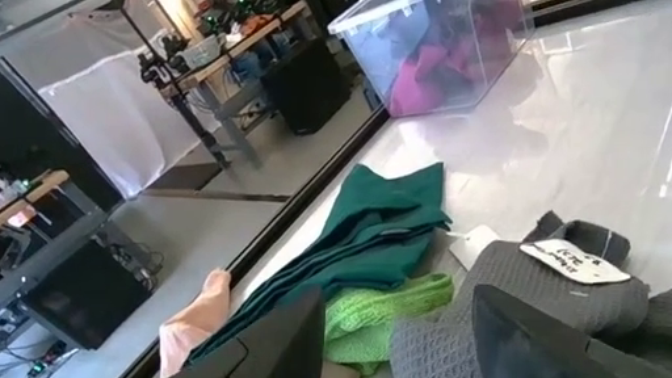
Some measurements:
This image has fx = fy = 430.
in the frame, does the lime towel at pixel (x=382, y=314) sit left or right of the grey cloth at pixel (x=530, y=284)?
left
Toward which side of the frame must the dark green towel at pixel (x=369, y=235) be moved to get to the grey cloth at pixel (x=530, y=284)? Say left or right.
right
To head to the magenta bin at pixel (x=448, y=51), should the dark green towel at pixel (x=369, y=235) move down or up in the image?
up
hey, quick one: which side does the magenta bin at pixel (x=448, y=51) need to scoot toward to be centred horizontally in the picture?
left
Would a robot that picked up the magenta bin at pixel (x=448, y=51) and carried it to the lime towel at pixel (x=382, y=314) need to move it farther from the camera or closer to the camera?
closer
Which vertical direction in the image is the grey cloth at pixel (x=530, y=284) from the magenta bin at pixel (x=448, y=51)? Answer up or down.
down
